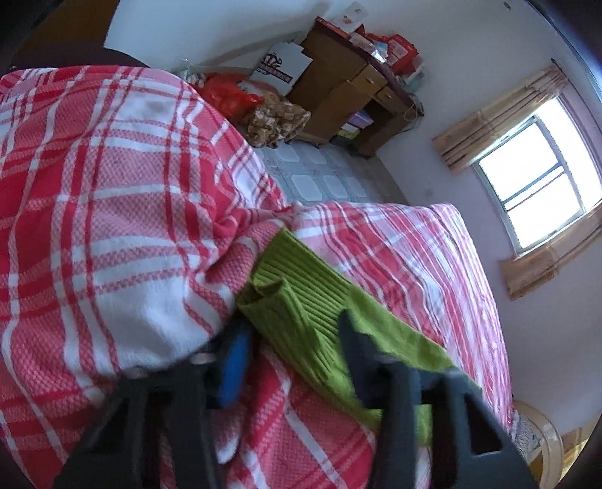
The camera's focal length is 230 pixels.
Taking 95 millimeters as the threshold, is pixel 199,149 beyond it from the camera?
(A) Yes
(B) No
(A) Yes

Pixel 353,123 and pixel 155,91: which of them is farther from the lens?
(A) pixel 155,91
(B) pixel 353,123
(B) pixel 353,123

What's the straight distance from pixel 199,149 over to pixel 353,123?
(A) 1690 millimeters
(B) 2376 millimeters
(A) 1690 millimeters

